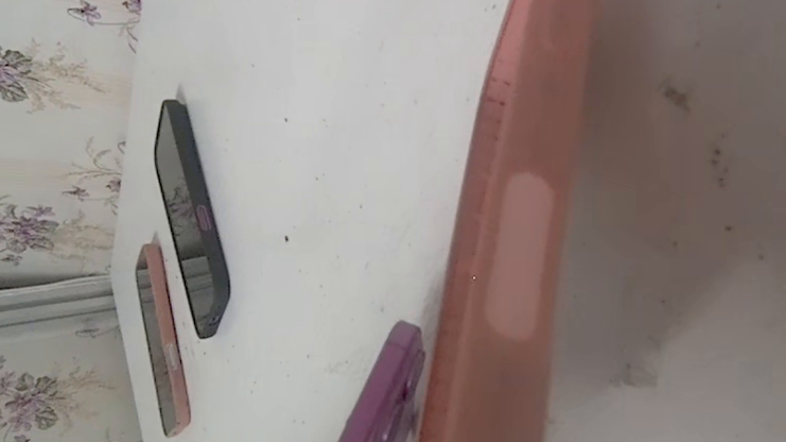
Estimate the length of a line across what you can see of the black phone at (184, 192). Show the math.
True span ≈ 15.8 cm
Edges: (163, 101), (216, 331)
Span in pixels = √((216 - 163)² + (331 - 101)²) = 236 px
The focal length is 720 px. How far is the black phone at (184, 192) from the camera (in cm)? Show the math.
Depth = focal length · true span / span in pixels = 720 · 15.8 / 236 = 48.2 cm
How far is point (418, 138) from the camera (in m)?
0.246
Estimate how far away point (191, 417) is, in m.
0.580
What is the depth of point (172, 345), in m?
0.593
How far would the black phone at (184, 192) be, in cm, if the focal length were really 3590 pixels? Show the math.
Depth = focal length · true span / span in pixels = 3590 · 15.8 / 236 = 240.3 cm
